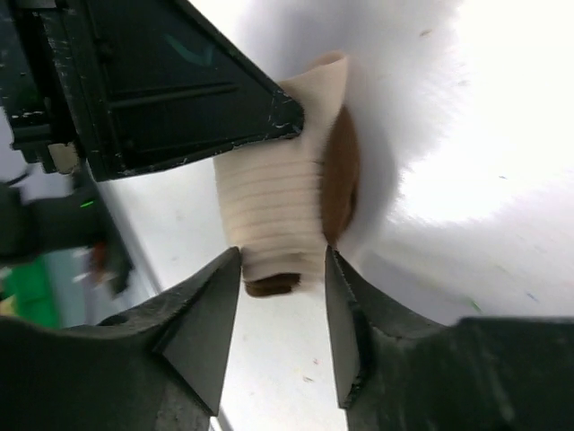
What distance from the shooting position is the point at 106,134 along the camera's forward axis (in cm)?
10.9

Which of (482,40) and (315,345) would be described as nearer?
(482,40)

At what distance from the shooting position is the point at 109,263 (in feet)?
1.380

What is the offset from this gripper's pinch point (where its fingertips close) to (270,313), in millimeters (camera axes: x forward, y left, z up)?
(69, 9, -44)

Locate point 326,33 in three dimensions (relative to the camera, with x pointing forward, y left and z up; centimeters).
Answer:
(16.4, -1.5, 8.4)

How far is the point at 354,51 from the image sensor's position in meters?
0.154

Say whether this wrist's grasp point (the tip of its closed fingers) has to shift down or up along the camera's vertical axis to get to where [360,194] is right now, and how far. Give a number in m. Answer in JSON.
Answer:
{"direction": "up", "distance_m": 0.027}

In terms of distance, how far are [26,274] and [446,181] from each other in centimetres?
84.3

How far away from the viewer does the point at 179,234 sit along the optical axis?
0.987 feet

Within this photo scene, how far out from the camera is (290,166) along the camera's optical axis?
0.137 m

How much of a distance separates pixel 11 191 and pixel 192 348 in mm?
377

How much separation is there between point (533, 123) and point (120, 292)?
430 millimetres

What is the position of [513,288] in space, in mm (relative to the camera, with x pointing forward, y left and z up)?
(118, -74, -25)

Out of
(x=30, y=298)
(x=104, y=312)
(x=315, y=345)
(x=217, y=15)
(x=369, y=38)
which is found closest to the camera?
(x=369, y=38)

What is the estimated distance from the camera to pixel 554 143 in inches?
4.16

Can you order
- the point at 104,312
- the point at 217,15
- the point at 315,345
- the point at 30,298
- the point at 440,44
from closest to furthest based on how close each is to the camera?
the point at 440,44 < the point at 315,345 < the point at 217,15 < the point at 104,312 < the point at 30,298

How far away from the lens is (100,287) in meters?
0.506

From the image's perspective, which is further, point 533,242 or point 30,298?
point 30,298

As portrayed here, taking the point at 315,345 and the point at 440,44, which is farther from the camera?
the point at 315,345

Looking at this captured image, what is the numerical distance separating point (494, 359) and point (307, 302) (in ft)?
0.544

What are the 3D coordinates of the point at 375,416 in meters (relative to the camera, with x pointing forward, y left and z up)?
(0.067, -0.016, -0.039)

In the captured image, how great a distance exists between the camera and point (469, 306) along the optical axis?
5.10 inches

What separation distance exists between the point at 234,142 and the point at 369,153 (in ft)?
0.193

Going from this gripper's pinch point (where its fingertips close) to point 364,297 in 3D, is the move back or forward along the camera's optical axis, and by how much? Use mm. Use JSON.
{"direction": "back", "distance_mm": 57}

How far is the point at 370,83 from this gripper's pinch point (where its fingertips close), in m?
0.083

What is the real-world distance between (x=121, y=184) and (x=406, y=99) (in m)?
0.351

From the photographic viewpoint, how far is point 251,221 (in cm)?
13.8
